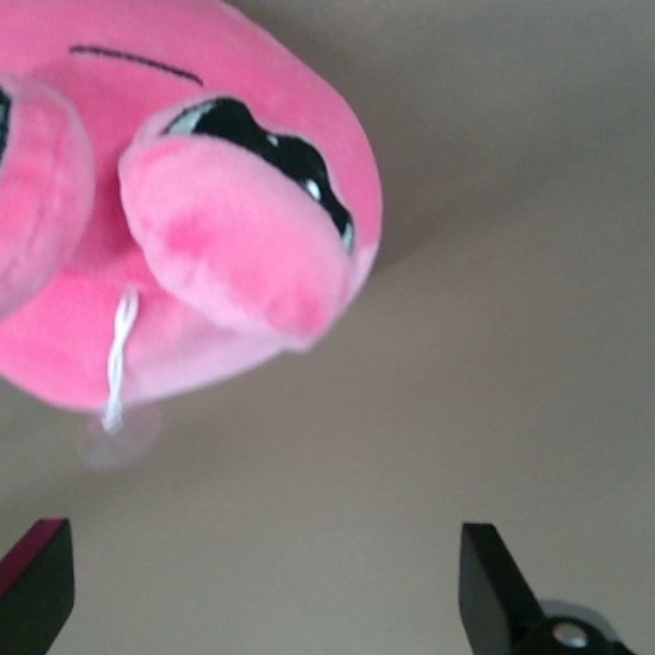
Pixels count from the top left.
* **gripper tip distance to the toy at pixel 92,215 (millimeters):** 90
